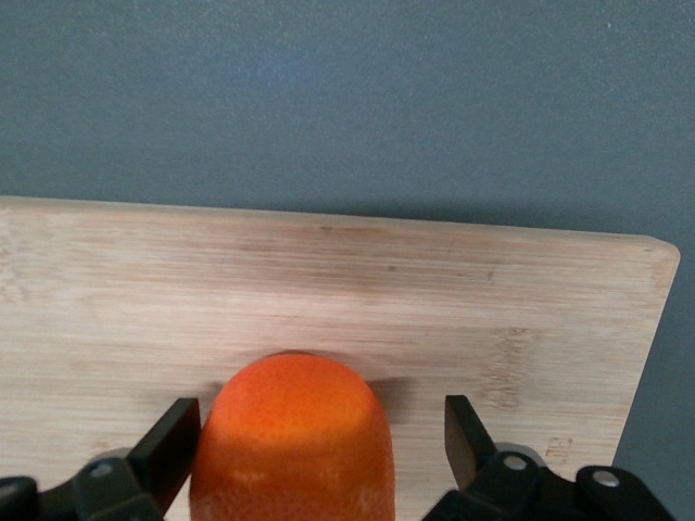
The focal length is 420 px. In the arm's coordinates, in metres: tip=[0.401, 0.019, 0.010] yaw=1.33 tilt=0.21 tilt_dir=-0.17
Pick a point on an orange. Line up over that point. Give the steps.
Orange: at (295, 444)
Spot straight below the gripper: (326, 397)
Offset right in the image ≈ -0.005 m
Offset up in the image ≈ 0.025 m, after correcting for the viewing angle (in raw pixels, the point is below the landing spot)
Image right, in the arm's axes = (cos(yaw), sin(yaw)) = (cos(1.33), sin(1.33)) = (0.238, 0.971)
Image up, in the arm's axes = (-sin(yaw), cos(yaw)) = (-0.971, 0.238)
Move = offset right × image right + offset up × image up = -0.005 × (0.238, 0.971) + 0.025 × (-0.971, 0.238) = (-0.025, 0.001) m
Target = tip + move = (0.401, 0.019) + (-0.025, 0.001) = (0.376, 0.020) m
Length of the move = √((-0.025)² + 0.001²) = 0.025 m
Lined up before moving (within 0.02 m)? 0.025 ≥ 0.02, so no
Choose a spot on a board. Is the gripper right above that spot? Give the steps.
Board: at (136, 304)
Spot straight below the gripper: (326, 397)
Offset right in the image ≈ -0.066 m
Offset up in the image ≈ 0.051 m
Image right, in the arm's axes = (cos(yaw), sin(yaw)) = (cos(1.33), sin(1.33)) = (0.238, 0.971)
Image up, in the arm's axes = (-sin(yaw), cos(yaw)) = (-0.971, 0.238)
Move = offset right × image right + offset up × image up = -0.066 × (0.238, 0.971) + 0.051 × (-0.971, 0.238) = (-0.065, -0.052) m
Target = tip + move = (0.401, 0.019) + (-0.065, -0.052) = (0.336, -0.033) m
Length of the move = √((-0.065)² + (-0.052)²) = 0.083 m
Lined up (within 0.02 m)? 0.083 ≥ 0.02, so no
